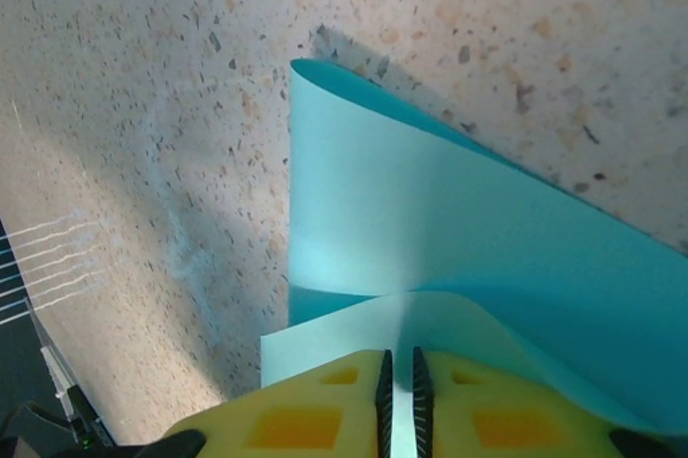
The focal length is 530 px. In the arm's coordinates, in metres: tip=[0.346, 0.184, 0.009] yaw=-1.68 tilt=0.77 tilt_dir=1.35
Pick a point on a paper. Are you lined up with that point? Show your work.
Paper: pixel (429, 245)
Going straight down, the gripper lands at: (410, 371)
Error right in the picture ≈ 0.004 m
Error up in the picture ≈ 0.027 m
Picture right, in the arm's axes = (cos(yaw), sin(yaw)) = (cos(-1.68), sin(-1.68)) = (-0.109, -0.994)
Picture up, in the arm's axes = (-sin(yaw), cos(yaw)) = (0.994, -0.109)
Move = error right × picture right + error up × picture up = 0.004 × (-0.109, -0.994) + 0.027 × (0.994, -0.109) = (0.026, -0.007) m
Target = tip + move = (0.346, 0.184) + (0.026, -0.007) = (0.372, 0.177) m
Distance to move = √(0.026² + (-0.007)²) = 0.027 m
Lined up (within 0.02 m)? 0.027 ≥ 0.02, so no
